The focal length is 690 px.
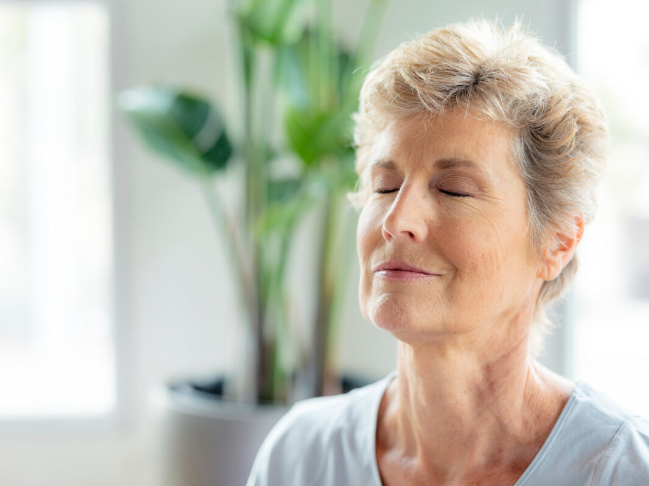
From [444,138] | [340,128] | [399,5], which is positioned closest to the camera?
[444,138]

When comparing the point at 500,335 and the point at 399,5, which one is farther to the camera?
the point at 399,5

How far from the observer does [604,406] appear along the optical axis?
105cm

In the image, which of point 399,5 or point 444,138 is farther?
point 399,5

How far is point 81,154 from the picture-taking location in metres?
3.06

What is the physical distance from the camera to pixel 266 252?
2313 millimetres

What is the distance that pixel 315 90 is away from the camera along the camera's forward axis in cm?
219

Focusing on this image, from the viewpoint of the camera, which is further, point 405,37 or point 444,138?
point 405,37

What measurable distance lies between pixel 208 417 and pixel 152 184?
46.2 inches

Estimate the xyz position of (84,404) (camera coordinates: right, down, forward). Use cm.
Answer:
(-110, 74, 312)

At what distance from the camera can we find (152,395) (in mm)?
2473

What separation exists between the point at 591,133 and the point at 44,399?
282 centimetres

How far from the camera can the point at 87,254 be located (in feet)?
10.1

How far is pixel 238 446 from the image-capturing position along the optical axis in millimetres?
2091

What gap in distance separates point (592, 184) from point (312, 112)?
3.32 feet

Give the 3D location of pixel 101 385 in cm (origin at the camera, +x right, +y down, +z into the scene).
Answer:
(-103, 66, 315)

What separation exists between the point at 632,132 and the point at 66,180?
234 cm

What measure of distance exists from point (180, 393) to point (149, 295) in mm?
714

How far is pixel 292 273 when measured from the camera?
2.91 meters

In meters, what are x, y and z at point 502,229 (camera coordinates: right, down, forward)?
(0.26, -0.02, 1.01)

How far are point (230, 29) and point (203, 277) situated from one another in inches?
40.5

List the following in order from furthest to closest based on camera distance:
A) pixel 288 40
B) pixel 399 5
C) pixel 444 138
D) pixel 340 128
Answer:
pixel 399 5 → pixel 288 40 → pixel 340 128 → pixel 444 138

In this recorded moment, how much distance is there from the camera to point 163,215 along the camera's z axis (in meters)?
2.91
